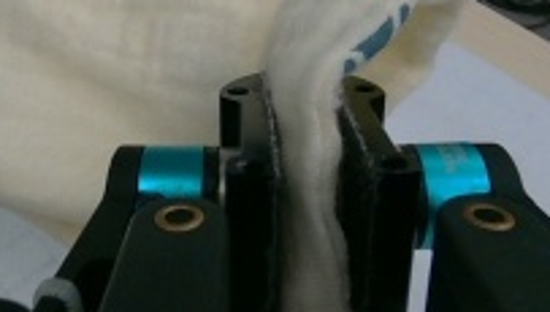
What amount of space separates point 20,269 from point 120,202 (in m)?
0.204

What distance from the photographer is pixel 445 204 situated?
7.2 centimetres

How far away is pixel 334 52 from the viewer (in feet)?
0.318

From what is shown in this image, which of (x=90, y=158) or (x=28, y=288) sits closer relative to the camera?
(x=90, y=158)

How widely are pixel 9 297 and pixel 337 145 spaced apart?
0.208 m

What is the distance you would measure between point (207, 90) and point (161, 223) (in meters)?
0.064

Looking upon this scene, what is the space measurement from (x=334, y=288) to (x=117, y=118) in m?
0.070

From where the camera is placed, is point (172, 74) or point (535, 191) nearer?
point (172, 74)

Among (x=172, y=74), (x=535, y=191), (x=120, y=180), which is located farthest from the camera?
(x=535, y=191)

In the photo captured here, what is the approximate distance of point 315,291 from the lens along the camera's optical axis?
0.089m

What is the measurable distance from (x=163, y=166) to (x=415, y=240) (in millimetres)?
36

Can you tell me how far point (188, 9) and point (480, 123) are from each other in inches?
9.91

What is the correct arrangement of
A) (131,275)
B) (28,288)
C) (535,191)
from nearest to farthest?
1. (131,275)
2. (28,288)
3. (535,191)

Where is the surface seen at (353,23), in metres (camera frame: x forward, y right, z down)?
(0.101, 0.013, -0.023)

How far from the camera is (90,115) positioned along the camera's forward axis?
134 millimetres

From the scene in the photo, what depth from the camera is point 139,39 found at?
123 mm

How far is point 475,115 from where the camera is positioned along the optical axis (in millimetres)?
336

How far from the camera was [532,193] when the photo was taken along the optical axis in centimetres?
30.7

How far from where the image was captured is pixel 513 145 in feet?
1.068

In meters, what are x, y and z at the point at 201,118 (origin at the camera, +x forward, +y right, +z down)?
(0.131, -0.016, -0.009)

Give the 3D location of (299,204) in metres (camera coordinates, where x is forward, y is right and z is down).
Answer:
(0.089, 0.003, 0.007)

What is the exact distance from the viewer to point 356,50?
0.325 ft

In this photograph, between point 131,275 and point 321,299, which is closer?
point 131,275
